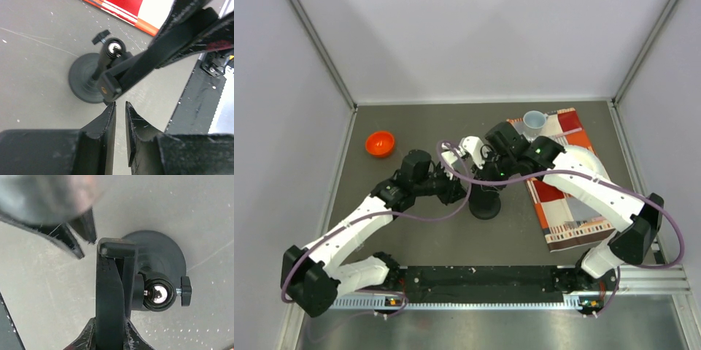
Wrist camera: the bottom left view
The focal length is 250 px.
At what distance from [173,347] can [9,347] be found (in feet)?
0.823

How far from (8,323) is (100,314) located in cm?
31.1

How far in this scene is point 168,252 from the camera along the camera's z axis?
33.7 cm

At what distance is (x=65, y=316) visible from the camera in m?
0.362

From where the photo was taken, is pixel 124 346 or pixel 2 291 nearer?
pixel 124 346

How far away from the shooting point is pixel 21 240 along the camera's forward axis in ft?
1.162

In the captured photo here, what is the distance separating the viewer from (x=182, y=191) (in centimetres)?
34.3

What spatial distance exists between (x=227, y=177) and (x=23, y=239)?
29.3 cm

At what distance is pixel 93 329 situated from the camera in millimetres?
117

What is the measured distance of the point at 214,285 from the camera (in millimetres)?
352

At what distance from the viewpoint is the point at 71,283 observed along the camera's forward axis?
1.172ft

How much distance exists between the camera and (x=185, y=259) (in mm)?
350

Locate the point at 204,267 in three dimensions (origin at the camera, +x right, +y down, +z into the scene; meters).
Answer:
(0.124, 0.007, 0.350)

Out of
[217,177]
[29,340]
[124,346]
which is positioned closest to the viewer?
[124,346]

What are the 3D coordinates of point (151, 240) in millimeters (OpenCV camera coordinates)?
(47, -30, 340)

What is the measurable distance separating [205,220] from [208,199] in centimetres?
2.8

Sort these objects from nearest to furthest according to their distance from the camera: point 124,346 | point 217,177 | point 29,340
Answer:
point 124,346
point 217,177
point 29,340

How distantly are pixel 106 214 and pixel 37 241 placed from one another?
0.345 feet

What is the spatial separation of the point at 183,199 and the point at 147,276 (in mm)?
202

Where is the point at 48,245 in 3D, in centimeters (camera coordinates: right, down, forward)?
(-9.7, -2.4, 35.4)

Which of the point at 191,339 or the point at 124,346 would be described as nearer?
the point at 124,346

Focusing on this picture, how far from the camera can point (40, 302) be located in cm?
36.1
